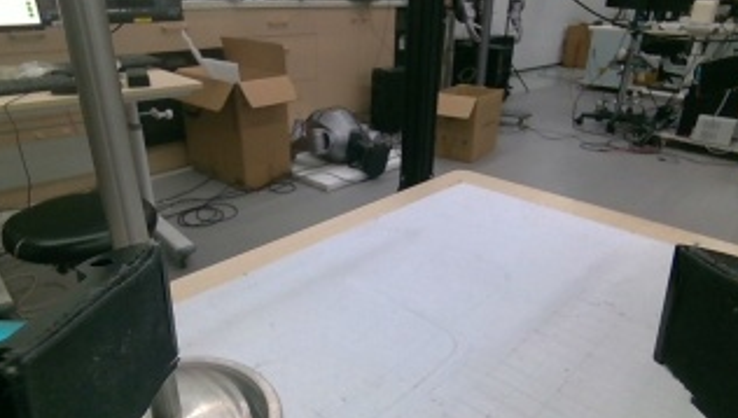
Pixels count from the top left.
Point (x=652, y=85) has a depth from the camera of 455 cm.
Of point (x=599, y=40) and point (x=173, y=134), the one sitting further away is point (x=599, y=40).
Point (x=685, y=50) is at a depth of 421 cm.
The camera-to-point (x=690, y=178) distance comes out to 283 cm.
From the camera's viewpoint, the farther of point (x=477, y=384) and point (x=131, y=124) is point (x=131, y=124).
